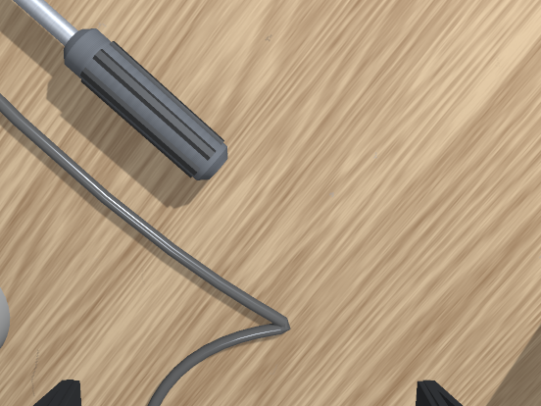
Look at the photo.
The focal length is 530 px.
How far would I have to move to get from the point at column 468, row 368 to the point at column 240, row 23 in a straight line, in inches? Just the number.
6.4
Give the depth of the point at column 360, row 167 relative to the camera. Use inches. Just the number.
7.8
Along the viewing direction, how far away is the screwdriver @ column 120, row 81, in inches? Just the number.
6.7
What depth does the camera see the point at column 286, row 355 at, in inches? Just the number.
8.4
